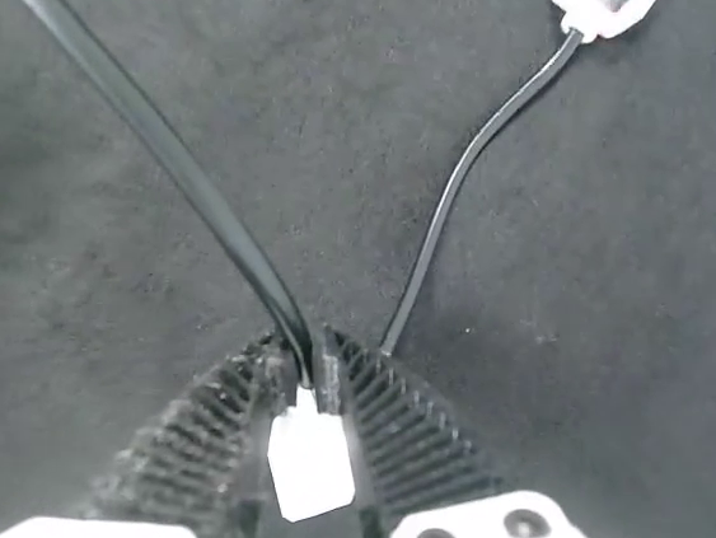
point [679, 127] z-depth: 21 cm
point [670, 90] z distance from camera: 20 cm
camera-to-point [689, 364] distance: 21 cm
point [229, 344] depth from viewpoint: 19 cm
point [140, 207] distance from point [689, 364]: 20 cm
point [140, 207] vs point [692, 537] farther: point [692, 537]
sensor-to-point [523, 171] distance: 20 cm
